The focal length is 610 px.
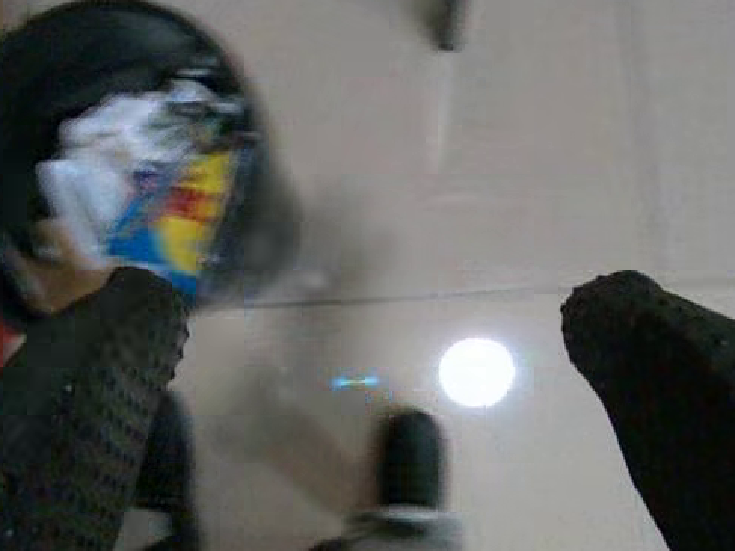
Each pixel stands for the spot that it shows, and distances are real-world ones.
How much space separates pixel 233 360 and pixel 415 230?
0.796 feet

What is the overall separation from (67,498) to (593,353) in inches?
2.95

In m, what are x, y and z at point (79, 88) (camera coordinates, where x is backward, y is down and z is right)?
(-0.525, -0.168, -0.259)

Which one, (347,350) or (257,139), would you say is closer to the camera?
(257,139)

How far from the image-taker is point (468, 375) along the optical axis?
646mm

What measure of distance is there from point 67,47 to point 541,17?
1.570 ft

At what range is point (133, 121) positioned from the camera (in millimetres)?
503

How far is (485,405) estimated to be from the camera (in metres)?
0.643

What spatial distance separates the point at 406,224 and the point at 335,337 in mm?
143

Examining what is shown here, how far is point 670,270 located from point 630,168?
11.3cm

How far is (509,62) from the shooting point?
0.653 m

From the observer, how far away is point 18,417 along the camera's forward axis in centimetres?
6.2

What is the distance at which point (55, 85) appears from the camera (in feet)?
1.690

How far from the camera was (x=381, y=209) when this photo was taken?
659 millimetres

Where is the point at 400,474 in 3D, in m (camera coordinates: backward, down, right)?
(-0.581, 0.186, 0.030)

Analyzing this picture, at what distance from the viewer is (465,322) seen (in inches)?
25.52

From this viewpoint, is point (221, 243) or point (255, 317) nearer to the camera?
point (221, 243)

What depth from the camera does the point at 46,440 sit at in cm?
6.3

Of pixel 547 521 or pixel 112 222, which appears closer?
pixel 112 222

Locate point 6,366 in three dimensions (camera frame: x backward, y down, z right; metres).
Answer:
(-0.069, 0.011, -0.042)

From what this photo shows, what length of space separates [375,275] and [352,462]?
0.199 meters
